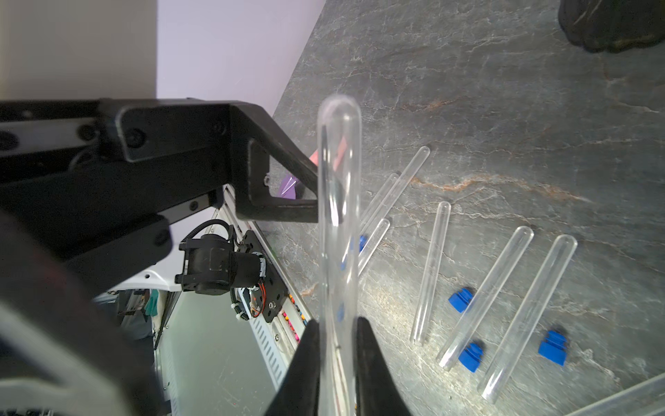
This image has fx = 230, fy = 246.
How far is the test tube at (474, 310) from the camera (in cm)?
21.7
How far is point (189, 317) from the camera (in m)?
0.642
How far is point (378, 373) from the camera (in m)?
0.069
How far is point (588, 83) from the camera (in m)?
0.215
